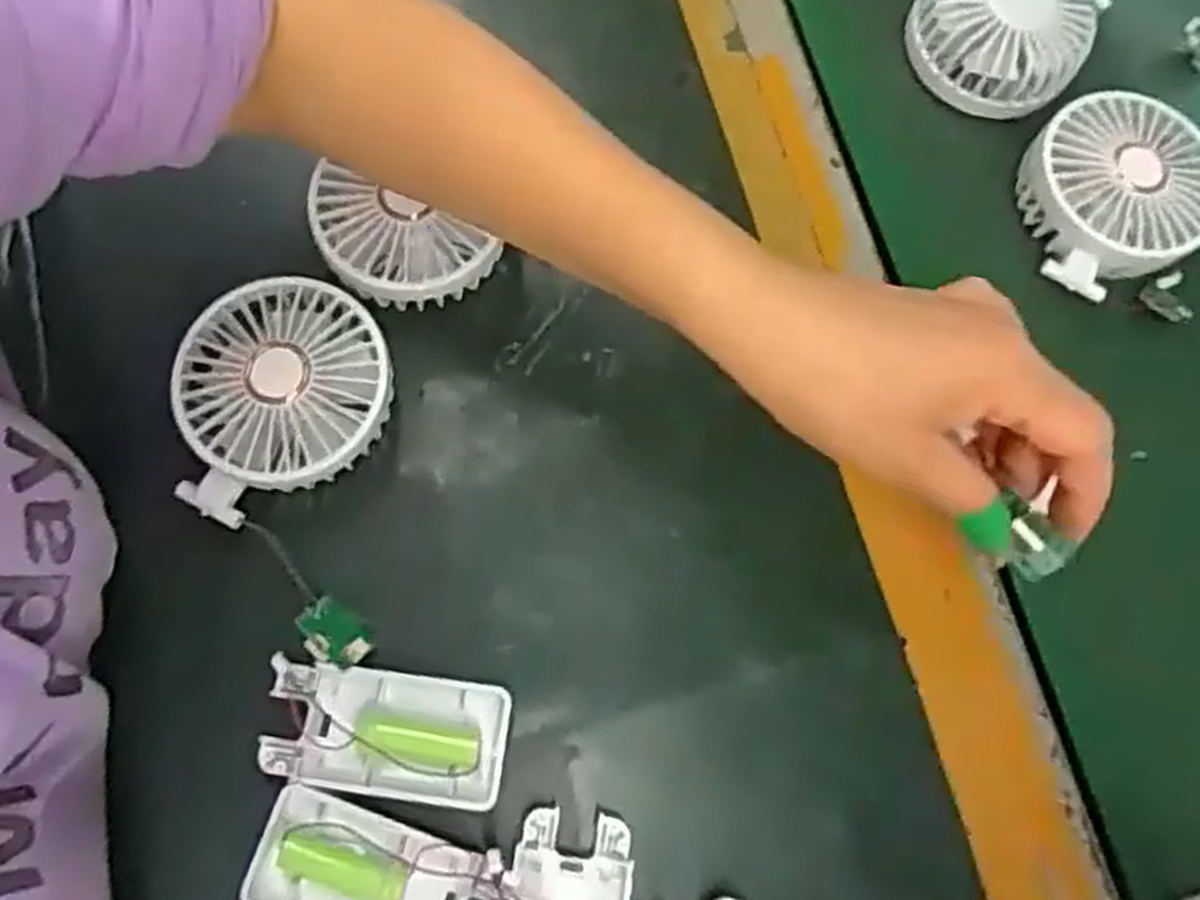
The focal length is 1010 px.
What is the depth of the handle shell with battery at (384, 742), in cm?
40.7
